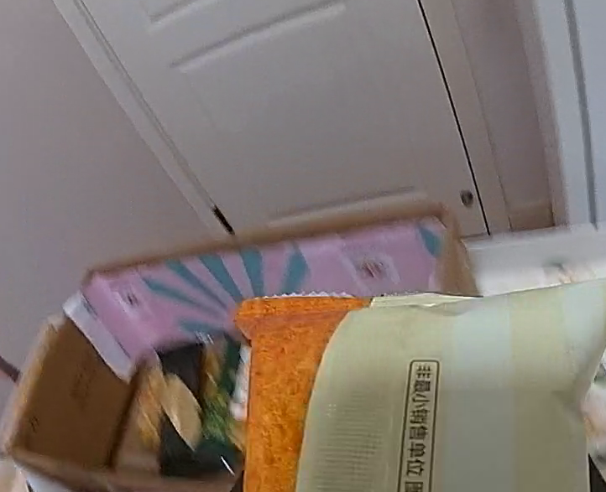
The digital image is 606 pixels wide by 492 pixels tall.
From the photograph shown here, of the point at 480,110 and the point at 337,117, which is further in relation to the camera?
the point at 337,117

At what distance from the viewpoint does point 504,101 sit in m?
1.097

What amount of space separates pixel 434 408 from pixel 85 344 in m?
0.381

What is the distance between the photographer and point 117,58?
123.3cm

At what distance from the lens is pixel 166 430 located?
345 millimetres

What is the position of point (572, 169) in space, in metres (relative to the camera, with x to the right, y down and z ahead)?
(0.174, -0.056, 0.304)

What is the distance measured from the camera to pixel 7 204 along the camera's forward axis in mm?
994

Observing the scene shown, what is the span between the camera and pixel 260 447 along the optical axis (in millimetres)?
96

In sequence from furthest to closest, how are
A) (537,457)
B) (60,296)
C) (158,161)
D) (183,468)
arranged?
(158,161), (60,296), (183,468), (537,457)

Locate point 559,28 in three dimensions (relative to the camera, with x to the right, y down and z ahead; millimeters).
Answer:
(133, -127, 243)

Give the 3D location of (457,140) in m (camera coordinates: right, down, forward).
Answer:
(0.363, -0.265, 1.199)

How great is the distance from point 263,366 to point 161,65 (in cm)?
127.7

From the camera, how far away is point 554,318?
9.4cm

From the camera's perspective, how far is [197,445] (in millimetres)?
329

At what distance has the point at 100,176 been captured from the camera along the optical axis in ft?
4.079

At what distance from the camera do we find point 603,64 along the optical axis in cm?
24.7

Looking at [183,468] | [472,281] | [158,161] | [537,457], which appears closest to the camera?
[537,457]

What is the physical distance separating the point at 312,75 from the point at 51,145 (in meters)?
0.636

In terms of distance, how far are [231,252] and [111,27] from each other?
109.6cm

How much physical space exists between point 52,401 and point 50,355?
0.116ft

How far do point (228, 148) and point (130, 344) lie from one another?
1.011 m

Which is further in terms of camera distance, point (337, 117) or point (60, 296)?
point (337, 117)

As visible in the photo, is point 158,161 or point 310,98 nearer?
point 310,98
